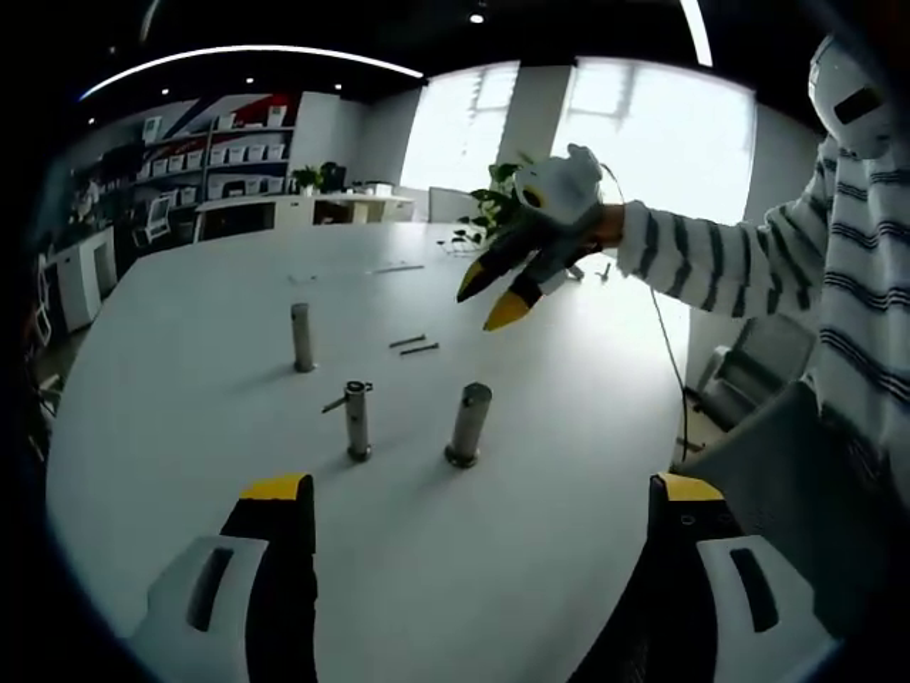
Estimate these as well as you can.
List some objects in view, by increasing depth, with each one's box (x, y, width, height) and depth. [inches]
1. metal cylinder: [344, 381, 27, 81], 6.8 in
2. metal cylinder: [445, 383, 47, 85], 8.2 in
3. metal cylinder: [291, 303, 25, 70], 9.7 in
4. white desk: [195, 194, 219, 46], 84.7 in
5. green potted plant: [291, 165, 30, 30], 94.6 in
6. white storage bin: [245, 176, 17, 19], 125.0 in

